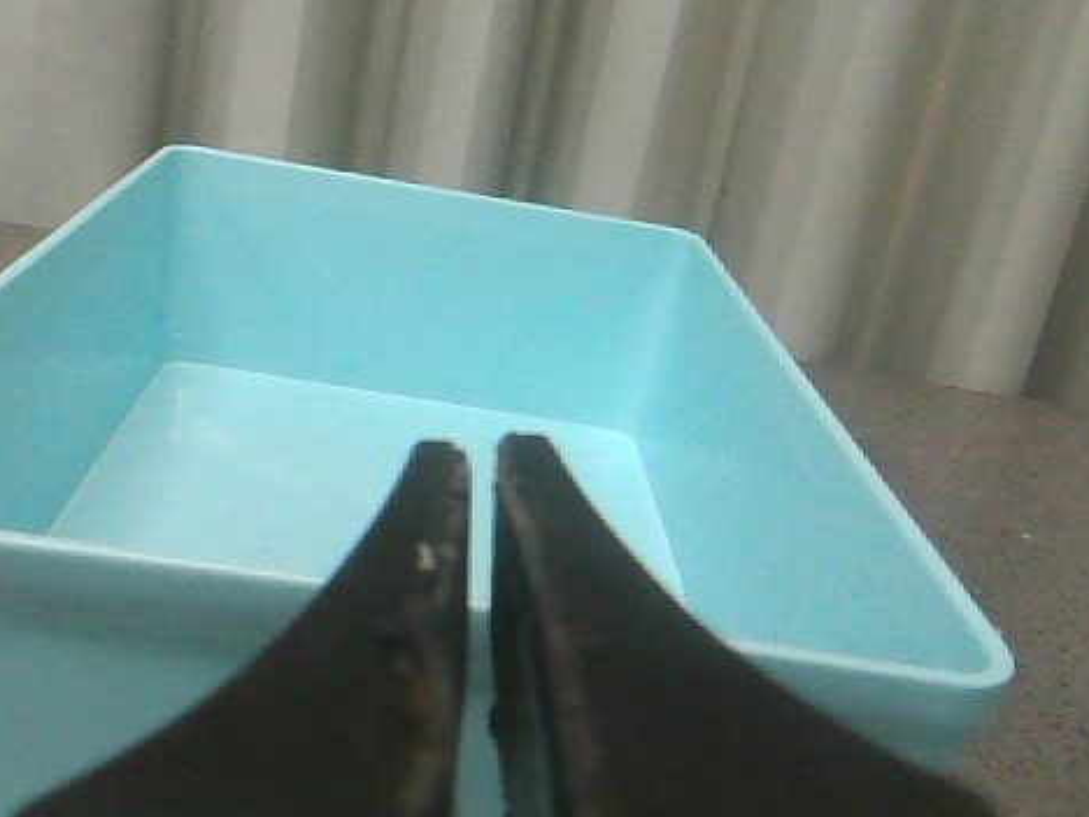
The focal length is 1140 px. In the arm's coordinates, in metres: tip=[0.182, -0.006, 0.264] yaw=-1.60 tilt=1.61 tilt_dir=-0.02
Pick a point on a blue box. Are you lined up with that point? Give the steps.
Blue box: at (710, 345)
Spot straight below the gripper: below the picture
Error right in the picture ≈ 0.115 m
Error up in the picture ≈ 0.303 m
Picture right, in the arm's axes = (cos(yaw), sin(yaw)) = (cos(-1.60), sin(-1.60)) = (-0.029, -1.000)
Picture up, in the arm's axes = (-sin(yaw), cos(yaw)) = (1.000, -0.029)
Move = error right × picture right + error up × picture up = 0.115 × (-0.029, -1.000) + 0.303 × (1.000, -0.029) = (0.300, -0.124) m
New position = tip + move = (0.182, -0.006) + (0.300, -0.124) = (0.482, -0.130) m
Length of the move = √(0.300² + (-0.124)²) = 0.325 m
Lined up (within 0.02 m)? 0.325 ≥ 0.02, so no
